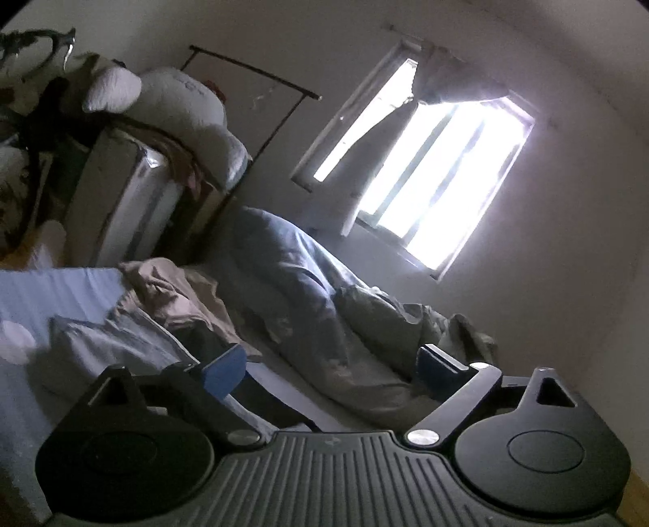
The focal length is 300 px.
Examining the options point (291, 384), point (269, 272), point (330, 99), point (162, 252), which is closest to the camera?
point (291, 384)

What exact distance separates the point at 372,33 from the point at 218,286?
161.2 centimetres

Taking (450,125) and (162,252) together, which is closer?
(162,252)

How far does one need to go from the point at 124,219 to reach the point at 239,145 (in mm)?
476

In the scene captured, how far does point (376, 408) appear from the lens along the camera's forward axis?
0.768m

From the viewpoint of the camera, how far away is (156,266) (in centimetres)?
71.1

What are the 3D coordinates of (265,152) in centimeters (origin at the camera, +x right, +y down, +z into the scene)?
(-36.3, -65.3, 140.5)

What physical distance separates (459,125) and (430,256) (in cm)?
76.0

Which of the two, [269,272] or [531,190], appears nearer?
[269,272]

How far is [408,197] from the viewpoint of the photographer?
1482 mm

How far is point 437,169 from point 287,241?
0.962m

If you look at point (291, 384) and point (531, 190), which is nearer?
point (291, 384)

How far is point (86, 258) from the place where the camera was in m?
0.743

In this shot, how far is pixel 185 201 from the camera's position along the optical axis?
3.569ft

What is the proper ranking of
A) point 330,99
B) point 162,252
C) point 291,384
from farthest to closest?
point 330,99 → point 162,252 → point 291,384

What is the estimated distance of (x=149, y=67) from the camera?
1116 millimetres

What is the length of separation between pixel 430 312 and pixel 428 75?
1.242 metres

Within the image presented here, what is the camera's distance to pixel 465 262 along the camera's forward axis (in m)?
1.343

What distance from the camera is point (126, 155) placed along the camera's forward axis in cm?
72.1

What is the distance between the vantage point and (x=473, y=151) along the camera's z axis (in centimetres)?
142.0

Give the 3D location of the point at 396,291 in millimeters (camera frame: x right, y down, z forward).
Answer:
(276, 46, 1397)

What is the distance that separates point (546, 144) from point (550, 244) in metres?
0.550

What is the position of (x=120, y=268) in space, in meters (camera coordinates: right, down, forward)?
(-0.570, -0.033, 0.647)
